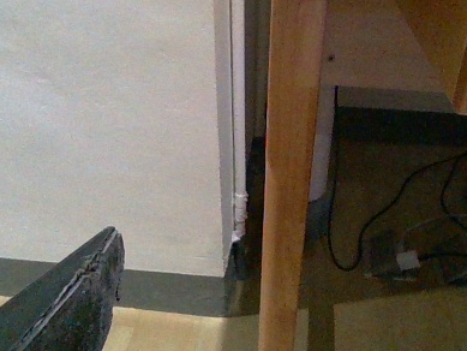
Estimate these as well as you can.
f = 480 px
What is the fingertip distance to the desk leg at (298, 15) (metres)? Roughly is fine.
0.25

